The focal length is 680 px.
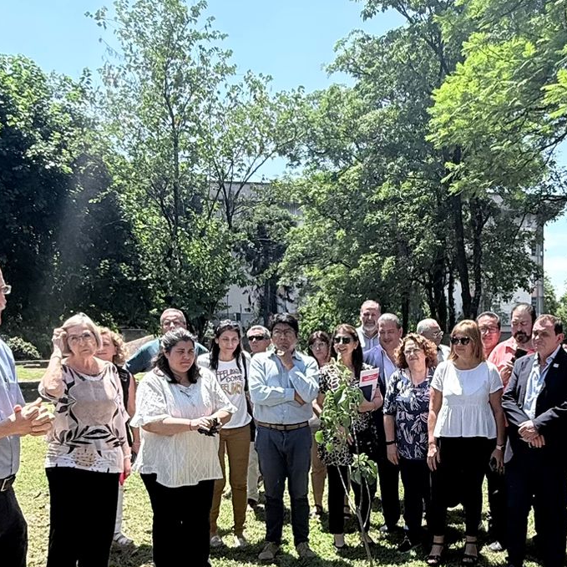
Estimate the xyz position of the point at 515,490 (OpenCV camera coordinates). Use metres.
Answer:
(1.96, 1.74, 5.31)

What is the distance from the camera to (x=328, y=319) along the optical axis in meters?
27.6

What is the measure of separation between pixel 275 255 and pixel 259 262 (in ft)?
4.37

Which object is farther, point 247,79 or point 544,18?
point 247,79

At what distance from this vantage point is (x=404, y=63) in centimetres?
2431

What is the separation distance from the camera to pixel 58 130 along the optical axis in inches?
922

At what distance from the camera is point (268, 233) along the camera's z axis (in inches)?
1696

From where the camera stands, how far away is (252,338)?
23.4ft

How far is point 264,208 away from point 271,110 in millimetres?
10076

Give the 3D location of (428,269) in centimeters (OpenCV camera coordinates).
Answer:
(545, -49, 2524)

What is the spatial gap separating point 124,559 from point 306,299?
1475 inches

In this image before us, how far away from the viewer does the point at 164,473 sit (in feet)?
17.7

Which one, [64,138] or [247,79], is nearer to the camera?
[64,138]

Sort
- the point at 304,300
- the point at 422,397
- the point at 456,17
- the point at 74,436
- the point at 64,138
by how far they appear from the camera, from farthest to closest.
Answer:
the point at 304,300 > the point at 64,138 > the point at 456,17 > the point at 422,397 > the point at 74,436

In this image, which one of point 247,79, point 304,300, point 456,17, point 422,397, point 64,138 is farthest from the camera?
point 304,300

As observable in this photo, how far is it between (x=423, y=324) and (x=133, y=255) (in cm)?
1904

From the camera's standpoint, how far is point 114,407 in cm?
538

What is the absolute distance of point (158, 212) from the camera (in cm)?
2477

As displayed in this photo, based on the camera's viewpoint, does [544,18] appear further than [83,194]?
No

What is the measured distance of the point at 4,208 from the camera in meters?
21.2

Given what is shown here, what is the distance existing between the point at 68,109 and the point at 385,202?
1053 centimetres

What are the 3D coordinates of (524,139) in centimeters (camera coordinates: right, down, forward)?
(383, -224, 1079)

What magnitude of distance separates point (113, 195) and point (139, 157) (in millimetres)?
1662
